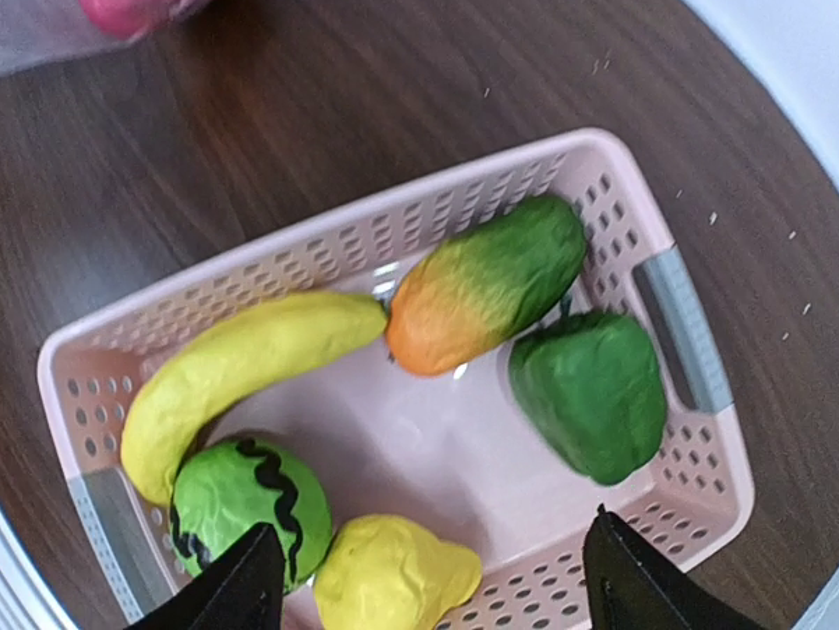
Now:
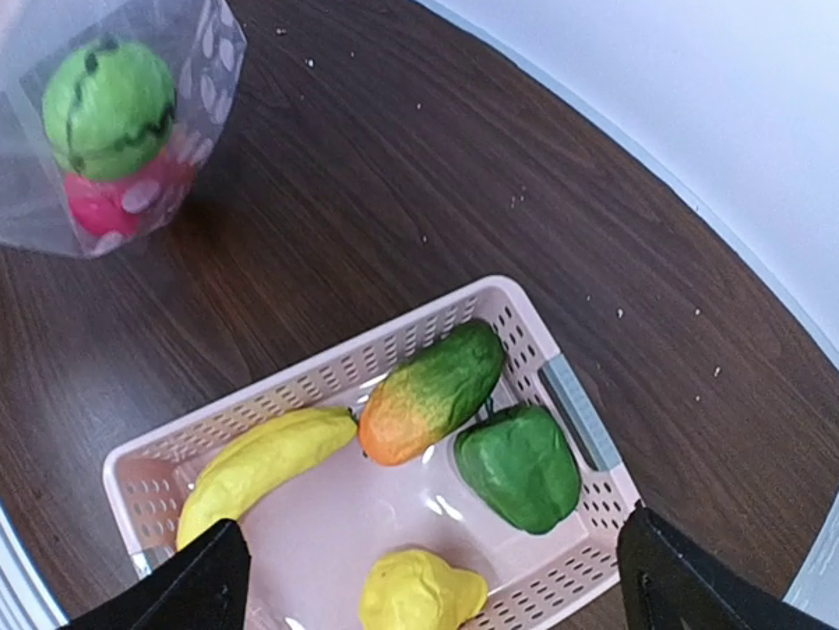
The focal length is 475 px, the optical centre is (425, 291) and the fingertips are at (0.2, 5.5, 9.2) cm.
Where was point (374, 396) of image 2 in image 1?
[413, 277]
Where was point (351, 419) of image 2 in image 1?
[379, 309]
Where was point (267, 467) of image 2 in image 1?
[248, 358]
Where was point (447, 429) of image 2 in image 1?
[508, 333]
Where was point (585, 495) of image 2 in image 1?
[666, 439]
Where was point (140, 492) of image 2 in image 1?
[88, 393]
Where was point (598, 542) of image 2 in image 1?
[669, 501]
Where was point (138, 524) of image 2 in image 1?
[80, 438]
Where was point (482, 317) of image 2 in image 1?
[561, 190]
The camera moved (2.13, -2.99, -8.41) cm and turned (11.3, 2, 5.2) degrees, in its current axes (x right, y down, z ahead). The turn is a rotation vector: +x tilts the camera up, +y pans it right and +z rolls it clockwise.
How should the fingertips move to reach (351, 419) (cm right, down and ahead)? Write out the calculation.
Same point in image 1: (379, 309)
Lens distortion: too large to triangulate
Depth by eye ≈ 30.2 cm
Right of the camera ≈ -4.9 cm
Down from the camera ≈ 8.4 cm
From the fingertips = (right, down, depth) - fingertips = (-4.9, 8.4, 30.2) - (0.2, 5.5, 9.2) = (-5.1, 2.9, 21.0) cm
Between the fingers? no
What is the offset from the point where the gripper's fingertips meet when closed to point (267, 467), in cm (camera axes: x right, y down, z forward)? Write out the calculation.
Same point in image 1: (248, 358)
Lens distortion: too large to triangulate
Depth by eye ≈ 26.1 cm
Right of the camera ≈ -9.5 cm
Down from the camera ≈ 10.5 cm
From the fingertips = (right, down, depth) - fingertips = (-9.5, 10.5, 26.1) - (0.2, 5.5, 9.2) = (-9.7, 5.0, 16.9) cm
Between the fingers? no
